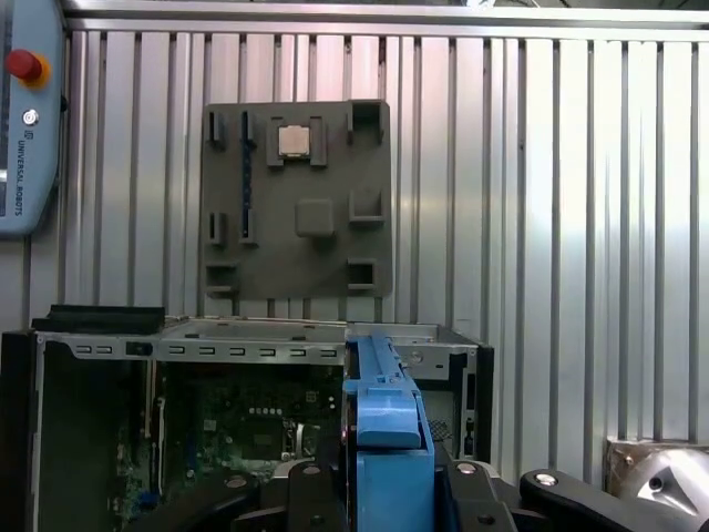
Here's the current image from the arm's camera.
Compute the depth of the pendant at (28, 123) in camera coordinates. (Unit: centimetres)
45.9 cm.
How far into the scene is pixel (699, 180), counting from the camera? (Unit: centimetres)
49.9 cm.
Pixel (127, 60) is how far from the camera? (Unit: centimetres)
49.7 cm.
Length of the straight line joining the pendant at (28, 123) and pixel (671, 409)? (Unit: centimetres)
77.2 cm.
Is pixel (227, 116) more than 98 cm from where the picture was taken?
No.
